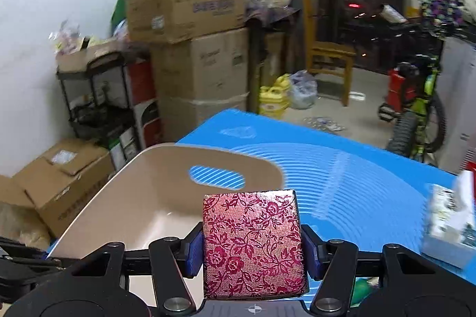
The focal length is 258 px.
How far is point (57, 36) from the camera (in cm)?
74.5
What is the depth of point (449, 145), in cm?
117.4
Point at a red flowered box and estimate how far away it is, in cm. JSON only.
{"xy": [253, 244], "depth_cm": 11.4}
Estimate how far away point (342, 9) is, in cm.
245.7
